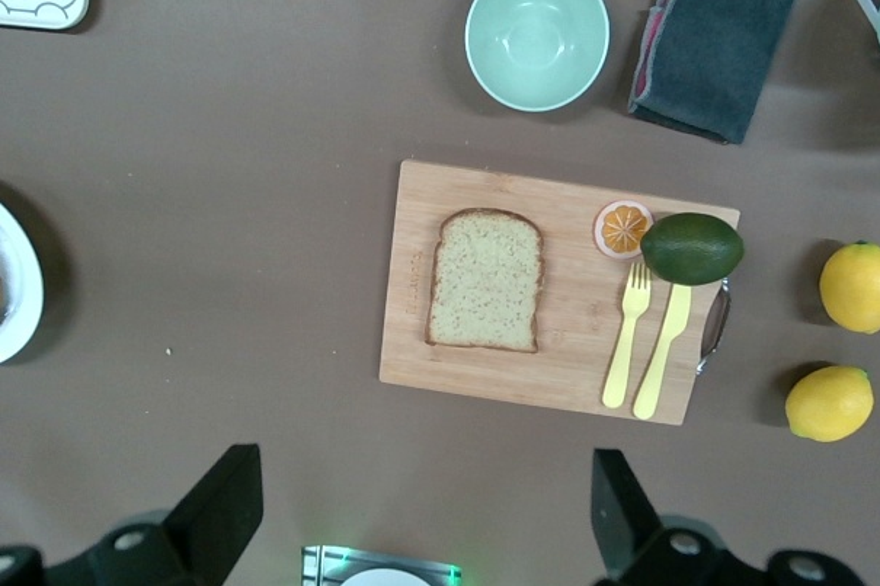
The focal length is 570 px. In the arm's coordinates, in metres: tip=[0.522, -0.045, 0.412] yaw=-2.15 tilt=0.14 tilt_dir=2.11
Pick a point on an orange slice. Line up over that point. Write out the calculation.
Orange slice: pixel (621, 221)
Going straight down, the gripper lands at: (478, 219)
Error right in the image ≈ 0.138 m
Error up in the image ≈ -0.002 m
Image right, in the arm's axes = (cos(yaw), sin(yaw)) = (cos(-2.15), sin(-2.15)) = (-0.547, -0.837)
Image up, in the arm's axes = (-sin(yaw), cos(yaw)) = (0.837, -0.547)
Move = error right × image right + error up × image up = 0.138 × (-0.547, -0.837) + (-0.002) × (0.837, -0.547) = (-0.077, -0.114) m
Target = tip + move = (0.522, -0.045) + (-0.077, -0.114) = (0.445, -0.159) m
Length of the move = √((-0.077)² + (-0.114)²) = 0.138 m
Lined up before moving (within 0.02 m)? 0.138 ≥ 0.02, so no
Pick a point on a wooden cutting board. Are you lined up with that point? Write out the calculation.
Wooden cutting board: pixel (560, 377)
Going straight down, the gripper lands at: (478, 219)
Error right in the image ≈ 0.084 m
Error up in the image ≈ -0.169 m
Image right, in the arm's axes = (cos(yaw), sin(yaw)) = (cos(-2.15), sin(-2.15)) = (-0.547, -0.837)
Image up, in the arm's axes = (-sin(yaw), cos(yaw)) = (0.837, -0.547)
Move = error right × image right + error up × image up = 0.084 × (-0.547, -0.837) + (-0.169) × (0.837, -0.547) = (-0.187, 0.022) m
Target = tip + move = (0.522, -0.045) + (-0.187, 0.022) = (0.335, -0.023) m
Length of the move = √((-0.187)² + 0.022²) = 0.188 m
Lined up (within 0.02 m)? 0.188 ≥ 0.02, so no
